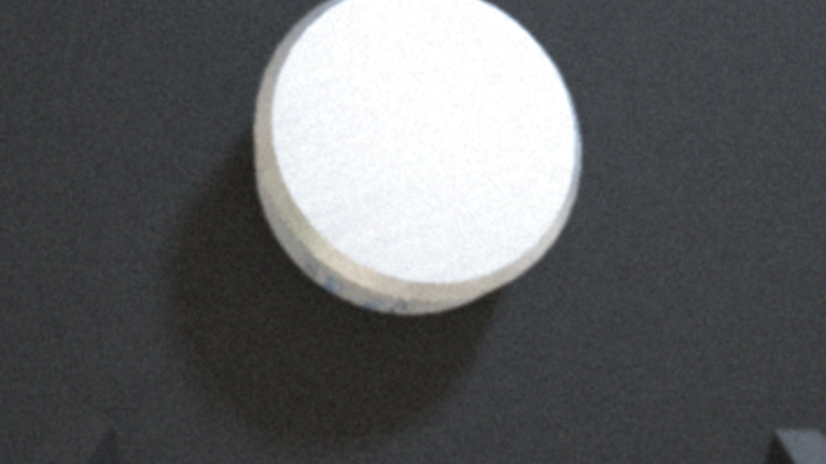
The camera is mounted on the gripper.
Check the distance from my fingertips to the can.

0.105 meters

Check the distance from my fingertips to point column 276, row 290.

0.122 meters

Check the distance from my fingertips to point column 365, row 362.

0.116 meters

